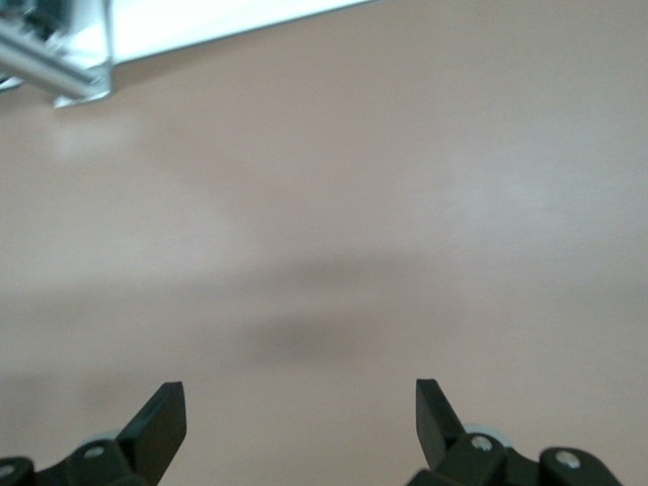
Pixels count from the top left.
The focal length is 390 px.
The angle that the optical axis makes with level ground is 77°.
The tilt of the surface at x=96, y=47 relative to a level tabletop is 13°.
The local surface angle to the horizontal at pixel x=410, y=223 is 0°.
